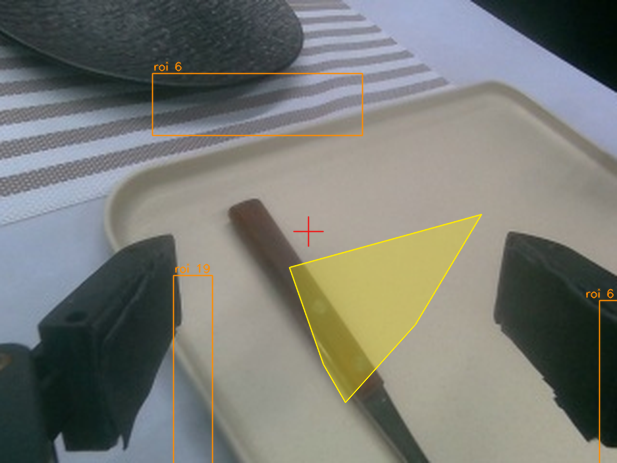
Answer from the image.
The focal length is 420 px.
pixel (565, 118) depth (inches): 16.2
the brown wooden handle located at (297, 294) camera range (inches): 6.9
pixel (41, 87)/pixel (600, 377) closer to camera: pixel (600, 377)
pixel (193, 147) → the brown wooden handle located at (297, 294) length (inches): 4.1
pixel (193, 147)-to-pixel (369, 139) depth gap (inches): 2.0
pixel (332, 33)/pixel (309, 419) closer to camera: pixel (309, 419)
